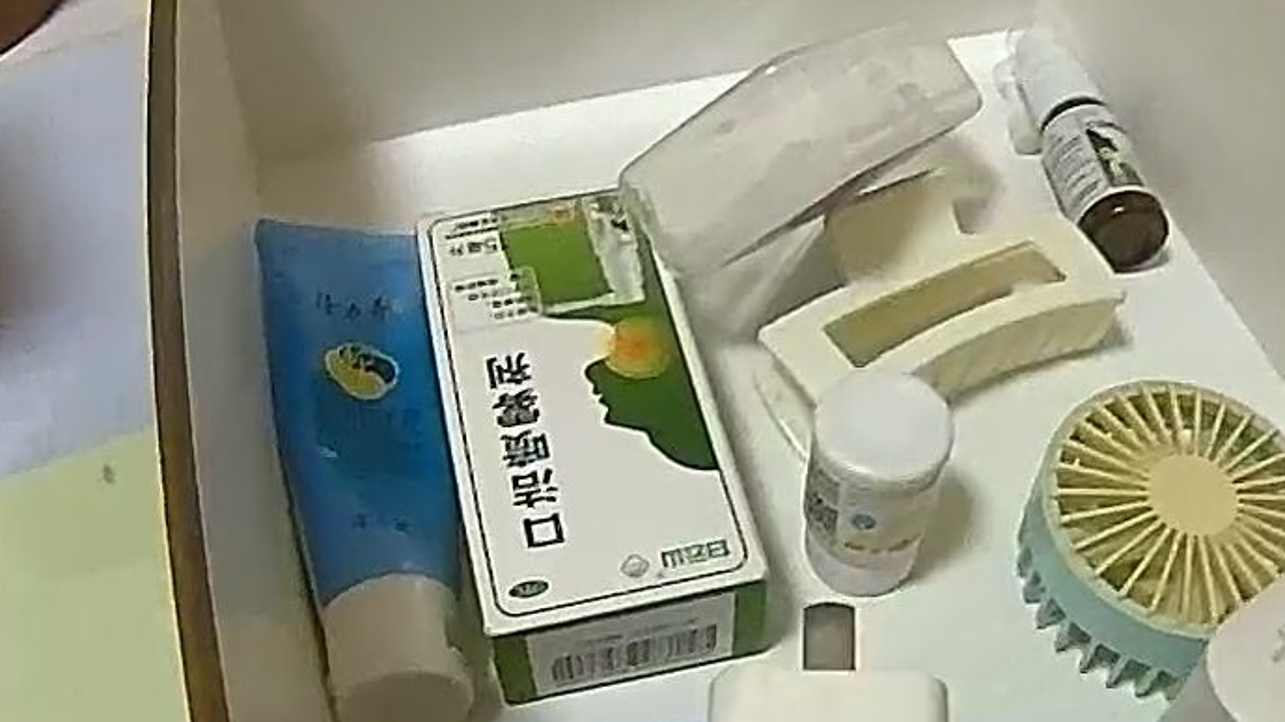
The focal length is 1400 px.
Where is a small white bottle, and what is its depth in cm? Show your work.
Location: (873, 480)
Edges: (807, 474), (941, 494)
Apparent size = √((941 - 807)² + (494 - 474)²) = 135 px
True size ≈ 2.6 cm
Depth = focal length · true size / apparent size = 1400 · 2.6 / 135 = 27.0 cm
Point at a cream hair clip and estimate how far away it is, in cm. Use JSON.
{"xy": [948, 312], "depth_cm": 32.5}
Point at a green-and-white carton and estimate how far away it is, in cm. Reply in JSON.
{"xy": [594, 443], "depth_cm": 27.9}
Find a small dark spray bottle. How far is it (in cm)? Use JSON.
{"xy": [1088, 153], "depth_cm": 35.4}
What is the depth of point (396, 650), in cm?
25.4
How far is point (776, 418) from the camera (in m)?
0.324
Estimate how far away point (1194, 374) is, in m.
0.344
